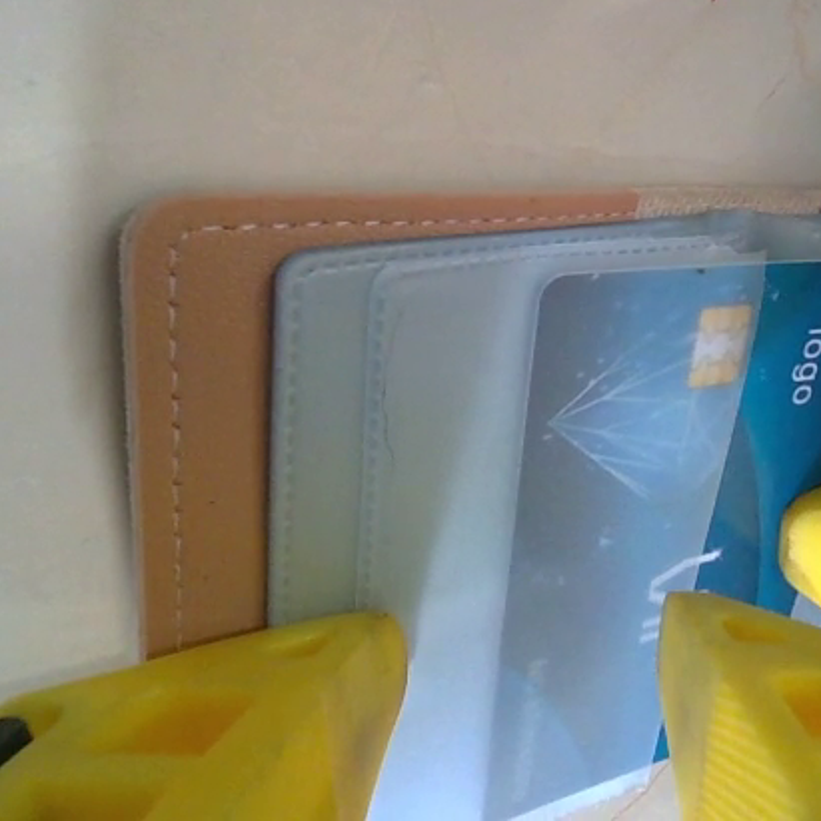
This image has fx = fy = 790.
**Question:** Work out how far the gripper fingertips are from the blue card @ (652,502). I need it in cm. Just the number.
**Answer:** 2.9

